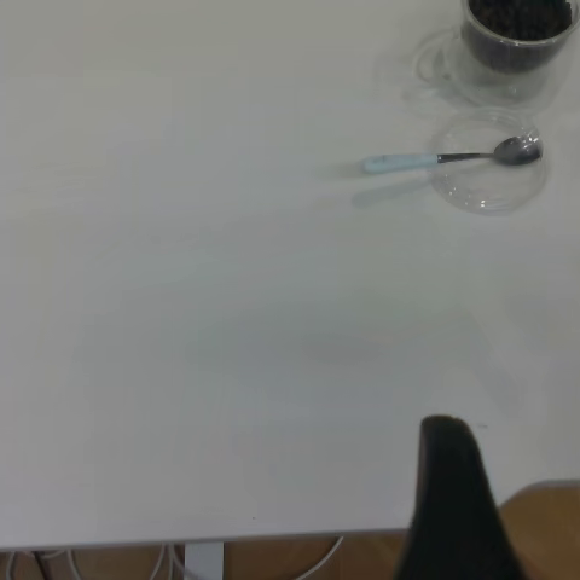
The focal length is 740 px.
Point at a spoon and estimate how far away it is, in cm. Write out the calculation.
Position in the image: (523, 150)
Opposite edges: (364, 170), (541, 148)
Span in the image = √((541 - 364)² + (170 - 148)²) = 178 px
Physical span ≈ 13.2 cm
Depth = focal length · physical span / span in the image = 740 · 13.2 / 178 = 54.9 cm
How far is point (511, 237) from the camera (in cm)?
52.6
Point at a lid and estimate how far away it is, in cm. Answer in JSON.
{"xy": [480, 186], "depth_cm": 54.4}
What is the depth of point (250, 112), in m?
0.576
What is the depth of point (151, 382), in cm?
48.2
